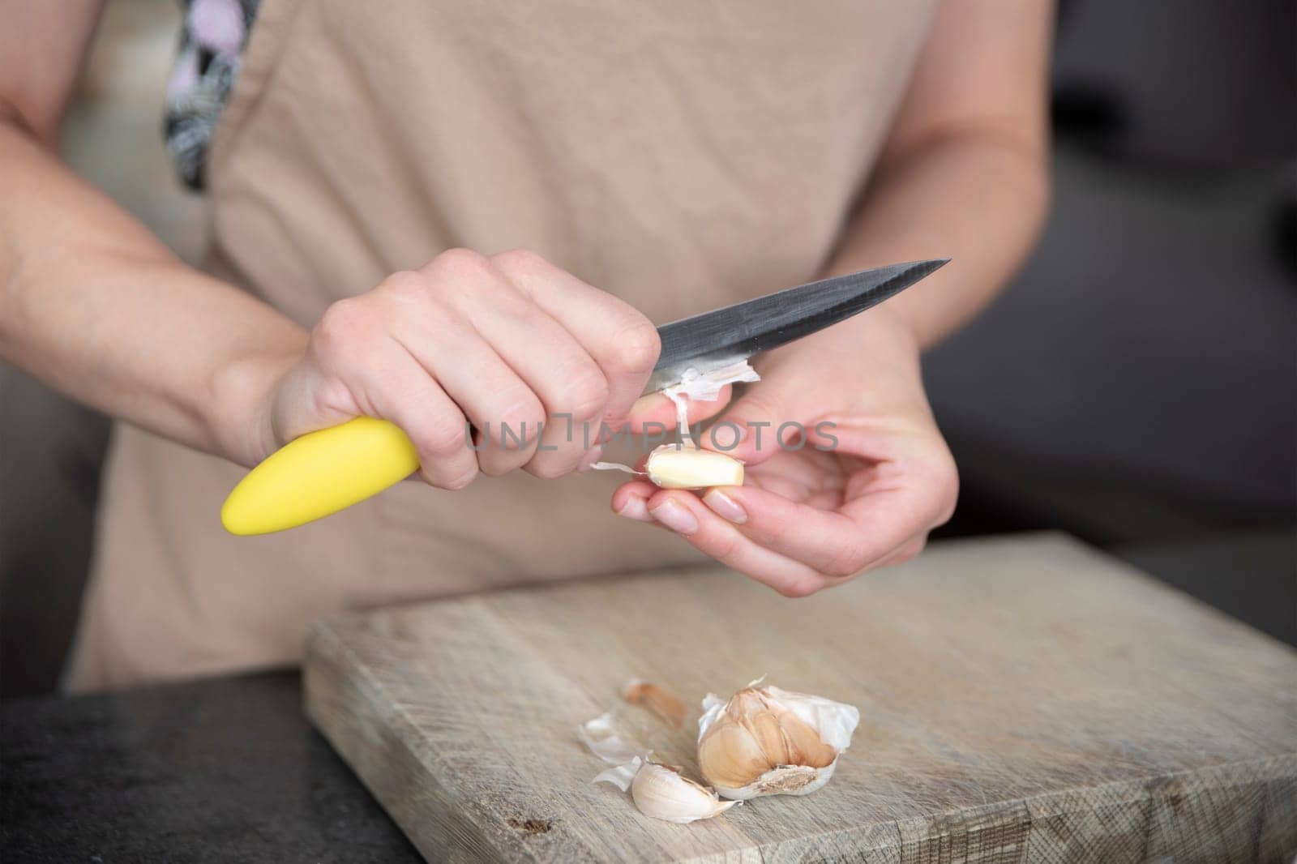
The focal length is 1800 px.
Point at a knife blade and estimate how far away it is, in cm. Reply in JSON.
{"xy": [777, 318], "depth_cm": 50.9}
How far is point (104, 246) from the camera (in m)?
0.515
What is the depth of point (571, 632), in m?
0.589
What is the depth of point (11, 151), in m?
0.517
